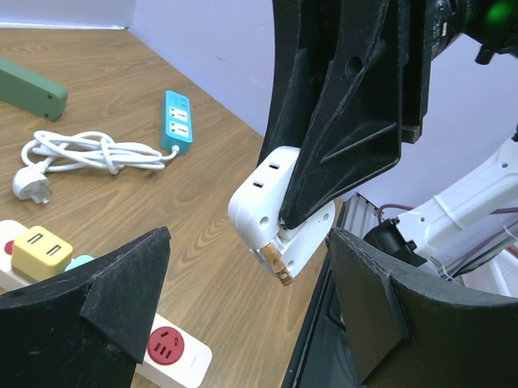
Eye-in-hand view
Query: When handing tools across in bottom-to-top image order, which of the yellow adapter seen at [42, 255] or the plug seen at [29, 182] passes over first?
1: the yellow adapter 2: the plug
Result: 1
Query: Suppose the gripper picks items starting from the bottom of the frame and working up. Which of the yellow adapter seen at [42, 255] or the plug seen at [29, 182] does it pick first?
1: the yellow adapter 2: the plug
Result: 1
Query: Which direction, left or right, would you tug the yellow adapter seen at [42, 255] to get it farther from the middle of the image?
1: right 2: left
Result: 2
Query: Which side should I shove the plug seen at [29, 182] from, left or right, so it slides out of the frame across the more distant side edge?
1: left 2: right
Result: 1
